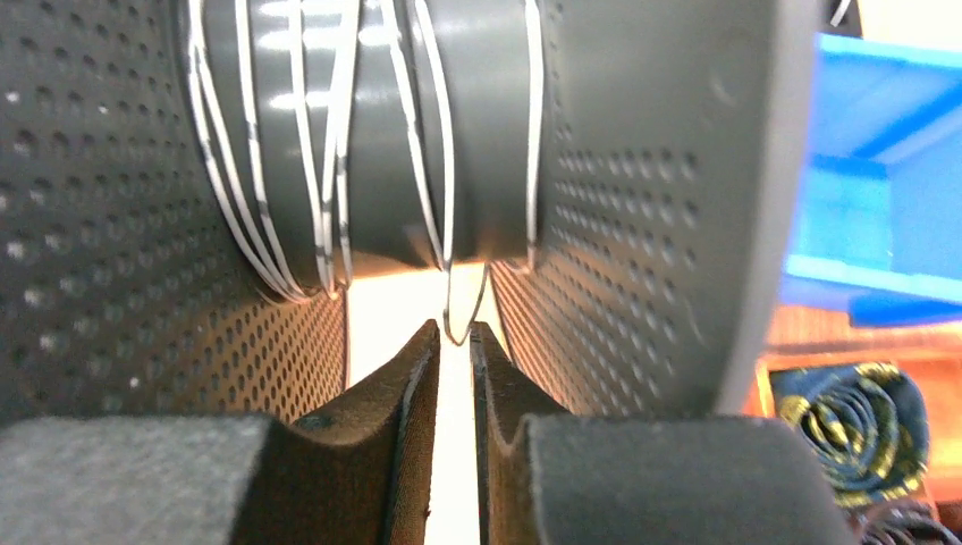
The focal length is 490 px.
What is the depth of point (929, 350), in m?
0.310
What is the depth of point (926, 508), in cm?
28.2
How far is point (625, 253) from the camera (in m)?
0.067
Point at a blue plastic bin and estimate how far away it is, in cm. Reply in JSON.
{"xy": [886, 246], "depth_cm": 37.2}
